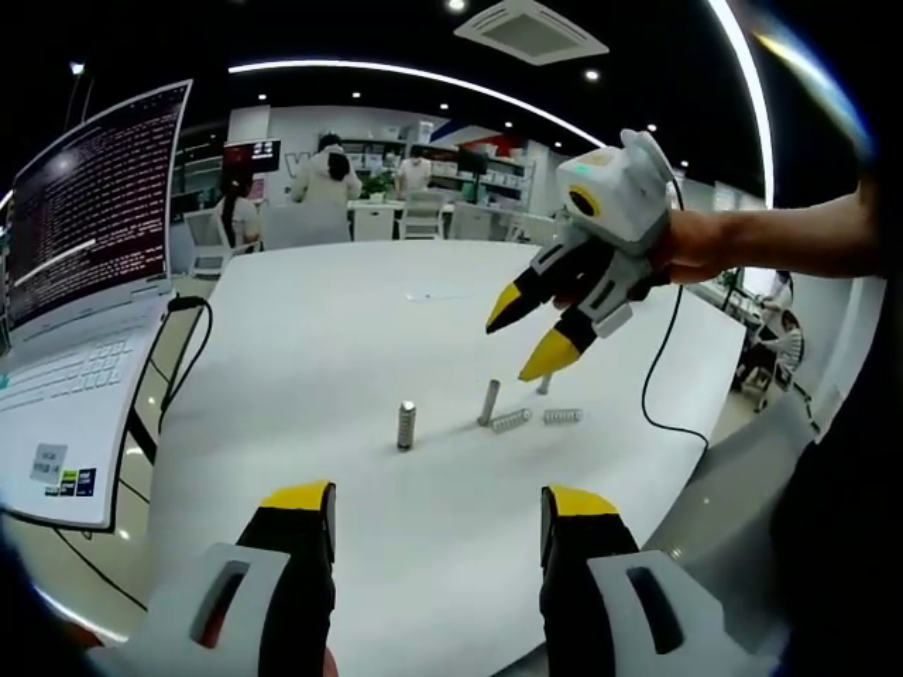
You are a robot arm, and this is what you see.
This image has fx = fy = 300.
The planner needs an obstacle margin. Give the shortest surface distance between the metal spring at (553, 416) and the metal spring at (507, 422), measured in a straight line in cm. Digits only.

1.5

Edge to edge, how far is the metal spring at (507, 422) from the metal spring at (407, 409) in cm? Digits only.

9.4

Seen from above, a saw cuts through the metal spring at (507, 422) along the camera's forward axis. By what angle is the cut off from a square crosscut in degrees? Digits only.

21

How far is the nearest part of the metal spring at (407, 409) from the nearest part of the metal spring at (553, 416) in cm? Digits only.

16.3

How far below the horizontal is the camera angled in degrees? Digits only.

29

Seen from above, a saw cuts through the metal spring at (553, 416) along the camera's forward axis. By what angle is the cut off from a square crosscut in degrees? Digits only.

8

